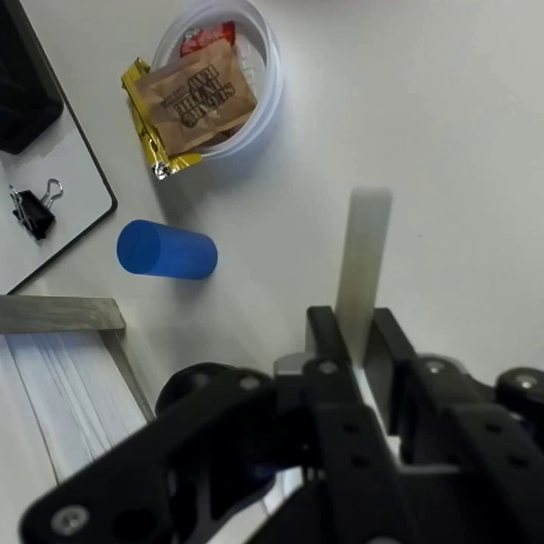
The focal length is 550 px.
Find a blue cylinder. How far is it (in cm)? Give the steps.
Pixel: (166, 251)
Edge pixels: (164, 277), (170, 226)
Apparent span = √((170 − 164)² + (277 − 226)²) = 51 px
Actual span ≈ 2.8 cm
Distance = focal length × actual span / apparent span = 550 × 2.8 / 51 = 30.2 cm
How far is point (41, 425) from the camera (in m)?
0.292
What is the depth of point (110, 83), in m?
0.394
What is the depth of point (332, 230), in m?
0.316
